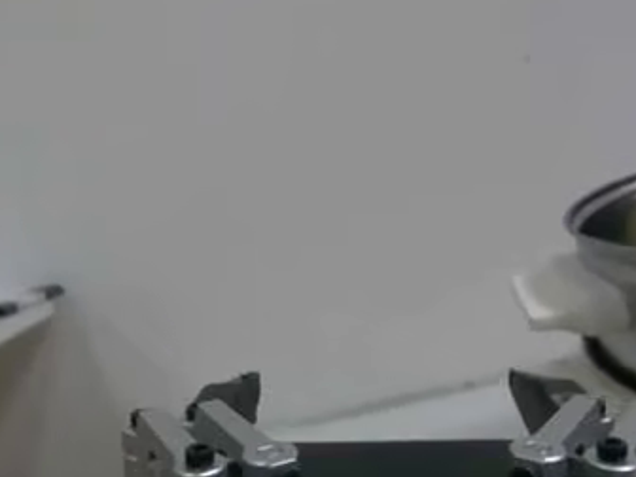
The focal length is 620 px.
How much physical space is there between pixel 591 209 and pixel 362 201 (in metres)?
0.31

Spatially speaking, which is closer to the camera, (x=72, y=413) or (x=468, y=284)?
(x=468, y=284)

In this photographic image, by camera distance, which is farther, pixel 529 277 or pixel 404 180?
pixel 404 180

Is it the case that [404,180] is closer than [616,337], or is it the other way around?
[616,337]

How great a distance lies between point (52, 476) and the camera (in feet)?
2.46

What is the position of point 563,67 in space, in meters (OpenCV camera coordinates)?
(0.245, -0.170, 0.603)

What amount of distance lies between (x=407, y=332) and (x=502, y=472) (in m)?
0.52

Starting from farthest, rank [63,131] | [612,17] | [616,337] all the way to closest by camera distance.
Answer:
[63,131] > [612,17] > [616,337]

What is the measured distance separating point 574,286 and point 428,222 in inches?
13.79

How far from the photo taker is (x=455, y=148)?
63.1cm

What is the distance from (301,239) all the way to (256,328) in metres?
0.11

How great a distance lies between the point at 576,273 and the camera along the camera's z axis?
310 millimetres

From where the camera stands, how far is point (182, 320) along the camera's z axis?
2.294ft

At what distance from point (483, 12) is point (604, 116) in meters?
0.16

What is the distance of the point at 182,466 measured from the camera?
158mm

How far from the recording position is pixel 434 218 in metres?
0.65

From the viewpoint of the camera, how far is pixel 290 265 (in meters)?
0.67

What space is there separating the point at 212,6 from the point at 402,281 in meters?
0.34

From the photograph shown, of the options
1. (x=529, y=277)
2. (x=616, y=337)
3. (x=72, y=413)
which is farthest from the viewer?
(x=72, y=413)

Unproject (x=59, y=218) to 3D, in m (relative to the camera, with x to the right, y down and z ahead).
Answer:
(-0.281, -0.022, 0.696)

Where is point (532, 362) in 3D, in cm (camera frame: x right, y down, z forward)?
(23.3, 13.4, 65.8)

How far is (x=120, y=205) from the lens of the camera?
26.95 inches

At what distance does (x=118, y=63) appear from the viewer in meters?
0.66
